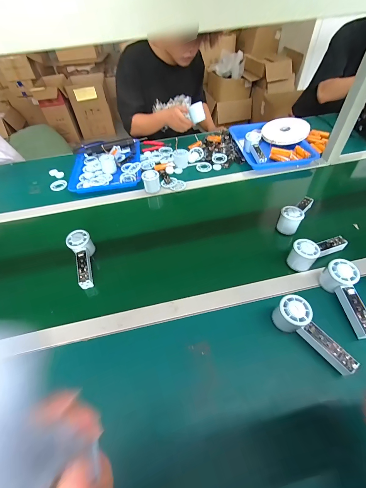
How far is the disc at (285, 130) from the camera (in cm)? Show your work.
Edges: (261, 131), (310, 131)
Actual size ≈ 20.2 cm
Size in pixels = 310 - 261 = 49 px
Focal length ≈ 230 px
Depth = focal length * actual size / size in pixels = 230 * 20.2 / 49 = 94.8 cm
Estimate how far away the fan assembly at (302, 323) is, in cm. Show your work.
Edges: (277, 306), (360, 366)
Actual size ≈ 19.0 cm
Size in pixels = sqrt((360 - 277)^2 + (366 - 306)^2) = 102 px
Depth = focal length * actual size / size in pixels = 230 * 19.0 / 102 = 42.8 cm
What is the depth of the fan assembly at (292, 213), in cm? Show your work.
Edges: (305, 196), (282, 234)
Actual size ≈ 12.7 cm
Size in pixels = sqrt((305 - 282)^2 + (234 - 196)^2) = 44 px
Depth = focal length * actual size / size in pixels = 230 * 12.7 / 44 = 66.4 cm
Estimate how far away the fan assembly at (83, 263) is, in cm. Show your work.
Edges: (75, 230), (93, 287)
Actual size ≈ 15.3 cm
Size in pixels = sqrt((93 - 75)^2 + (287 - 230)^2) = 60 px
Depth = focal length * actual size / size in pixels = 230 * 15.3 / 60 = 58.6 cm
